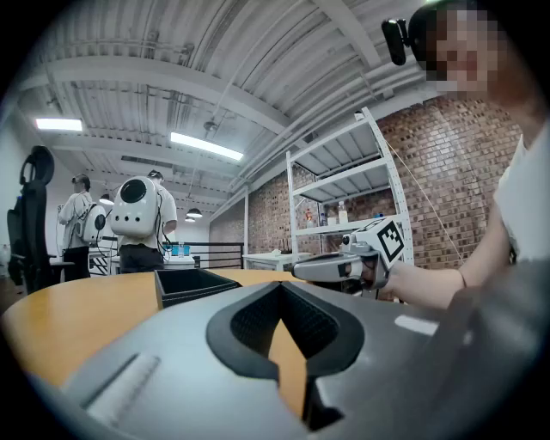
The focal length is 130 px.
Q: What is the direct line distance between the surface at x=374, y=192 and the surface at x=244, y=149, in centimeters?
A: 259.6
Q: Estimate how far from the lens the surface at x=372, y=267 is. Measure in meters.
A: 0.160
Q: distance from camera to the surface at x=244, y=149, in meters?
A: 2.642
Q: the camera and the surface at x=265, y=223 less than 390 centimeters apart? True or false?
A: True
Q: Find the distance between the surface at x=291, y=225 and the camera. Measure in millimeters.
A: 1298
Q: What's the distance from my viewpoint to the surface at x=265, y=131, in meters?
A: 2.150
